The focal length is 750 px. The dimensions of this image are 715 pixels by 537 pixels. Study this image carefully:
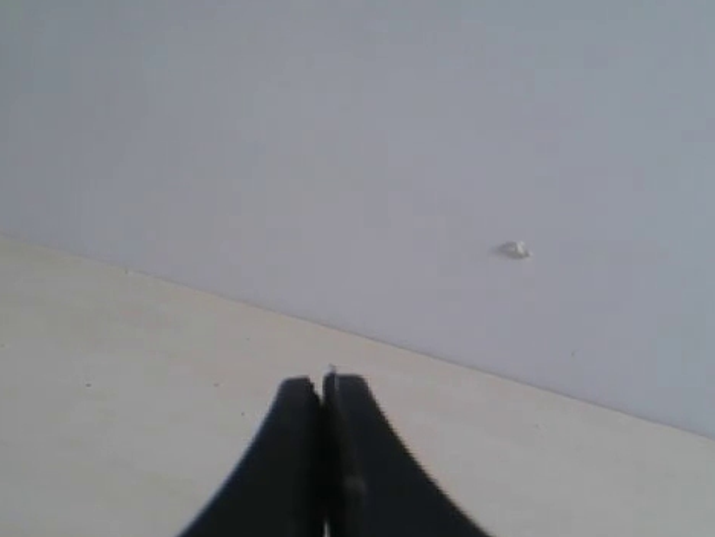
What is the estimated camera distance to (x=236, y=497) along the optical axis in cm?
8.2

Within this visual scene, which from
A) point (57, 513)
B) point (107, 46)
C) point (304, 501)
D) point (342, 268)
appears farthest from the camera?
point (342, 268)

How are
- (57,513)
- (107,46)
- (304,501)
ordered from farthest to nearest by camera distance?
(107,46) > (57,513) > (304,501)

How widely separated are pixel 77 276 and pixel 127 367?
14.8cm

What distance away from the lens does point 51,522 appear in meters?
0.402

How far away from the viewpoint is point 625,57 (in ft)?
1.753

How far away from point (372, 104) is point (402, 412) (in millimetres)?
242

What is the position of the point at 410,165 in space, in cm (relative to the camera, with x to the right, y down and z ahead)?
(4.2, -8.1, 59.4)

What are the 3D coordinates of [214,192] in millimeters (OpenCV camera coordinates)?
(-121, -65, 627)

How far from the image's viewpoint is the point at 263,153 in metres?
0.604

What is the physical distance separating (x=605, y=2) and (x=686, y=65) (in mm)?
73

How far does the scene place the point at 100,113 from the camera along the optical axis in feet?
1.979

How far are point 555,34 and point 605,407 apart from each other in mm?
347

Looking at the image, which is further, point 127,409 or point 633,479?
point 633,479

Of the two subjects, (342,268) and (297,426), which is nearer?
(297,426)

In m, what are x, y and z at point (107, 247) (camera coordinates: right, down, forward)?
(-0.226, -0.019, 0.670)

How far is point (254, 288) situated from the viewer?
67.4cm

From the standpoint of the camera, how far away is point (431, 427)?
1.959ft

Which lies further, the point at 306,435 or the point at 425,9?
the point at 425,9

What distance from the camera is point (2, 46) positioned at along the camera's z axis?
583mm

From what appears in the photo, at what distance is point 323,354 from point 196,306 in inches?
4.84

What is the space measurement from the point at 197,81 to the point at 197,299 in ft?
0.674

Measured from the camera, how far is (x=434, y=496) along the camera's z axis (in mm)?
83
